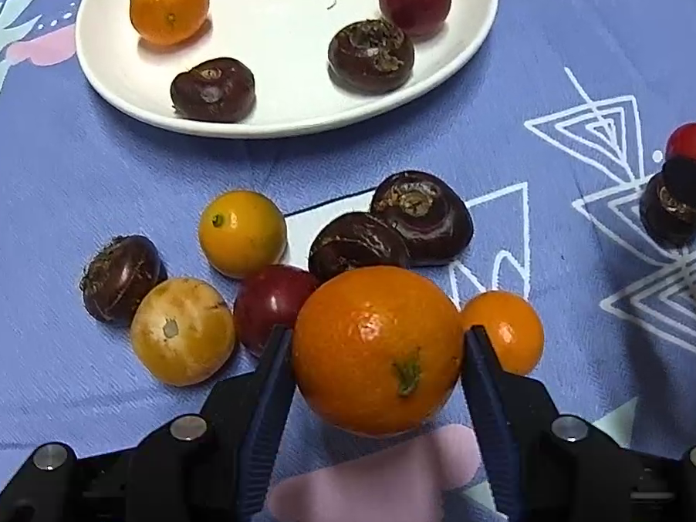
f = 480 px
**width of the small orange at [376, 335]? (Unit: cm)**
around 4.0 centimetres

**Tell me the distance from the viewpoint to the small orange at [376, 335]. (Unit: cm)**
around 10.1 centimetres

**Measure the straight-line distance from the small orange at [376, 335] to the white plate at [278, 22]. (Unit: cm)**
around 22.1 centimetres

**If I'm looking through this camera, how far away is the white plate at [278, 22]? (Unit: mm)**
around 260 millimetres

